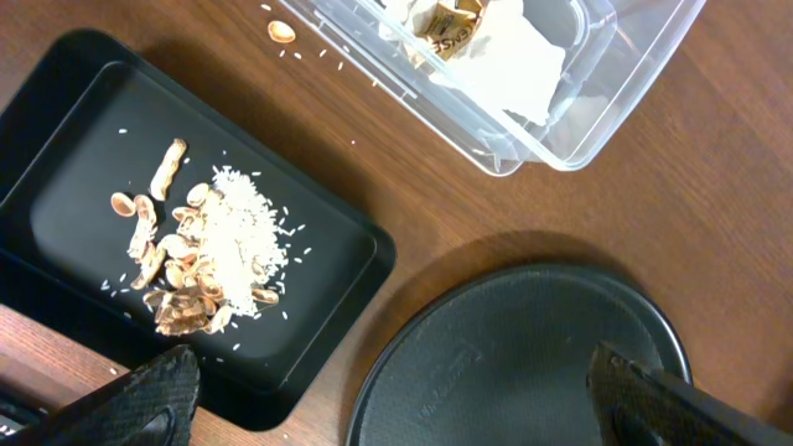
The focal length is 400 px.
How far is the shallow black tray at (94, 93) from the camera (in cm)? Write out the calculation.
True span ≈ 18.8 cm
Opposite edges: (87, 346), (240, 130)
Apparent span = sqrt((240 - 87)^2 + (346 - 130)^2) = 265 px
Distance = focal length * true span / apparent span = 400 * 18.8 / 265 = 28.4 cm
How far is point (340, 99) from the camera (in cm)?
33.1
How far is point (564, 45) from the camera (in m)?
0.363
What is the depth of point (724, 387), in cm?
44.7
